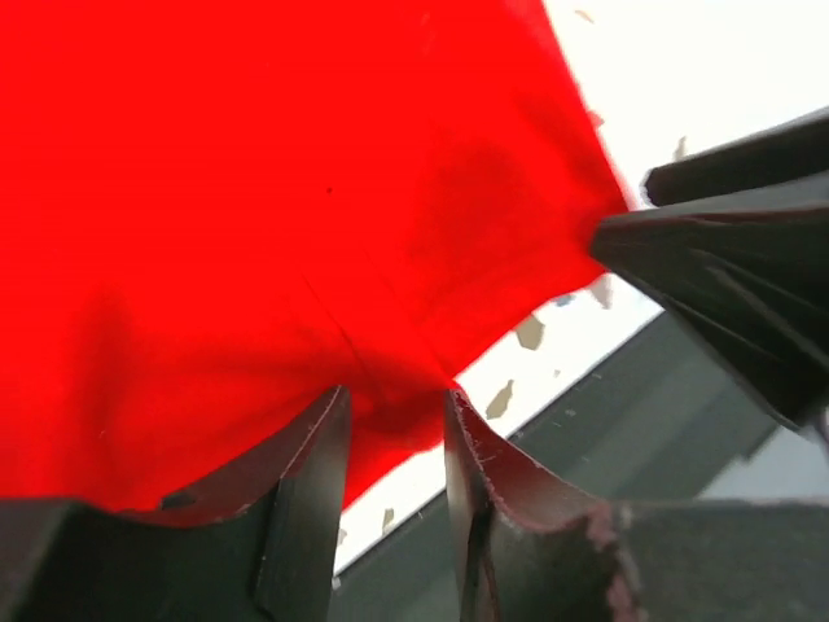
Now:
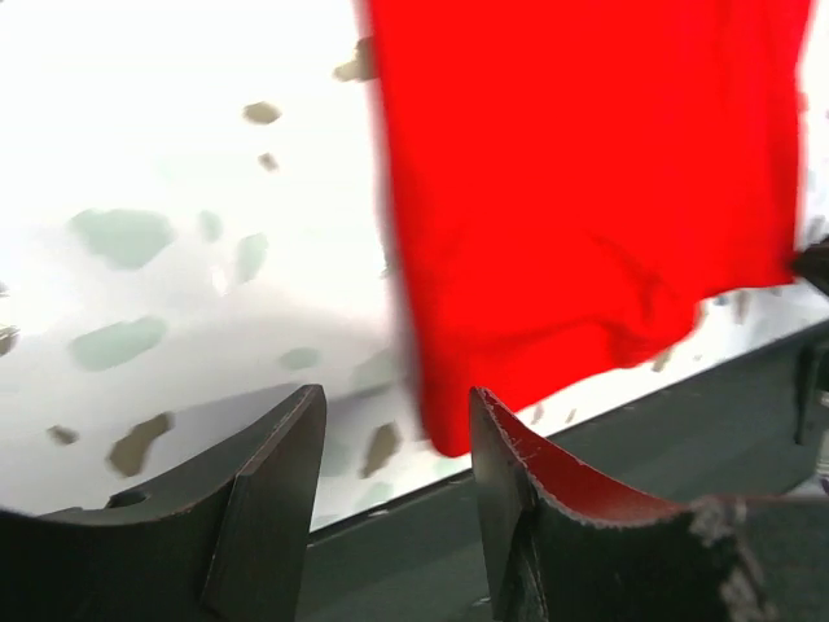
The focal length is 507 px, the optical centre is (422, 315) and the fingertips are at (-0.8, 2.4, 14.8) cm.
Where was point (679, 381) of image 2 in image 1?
[550, 404]
